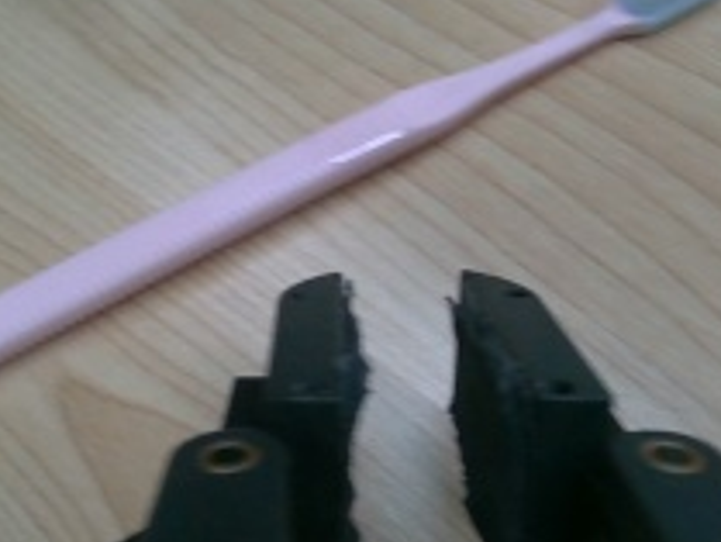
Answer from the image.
The camera is separated from the spot at pixel <8, 374> by 14 cm.
The range from the camera to the spot at pixel <253, 191> is 15 cm.
The spot at pixel <15, 91> is at a depth of 17 cm.
The distance separating the spot at pixel <253, 191> and the spot at pixel <15, 91> is roughly 7 cm.
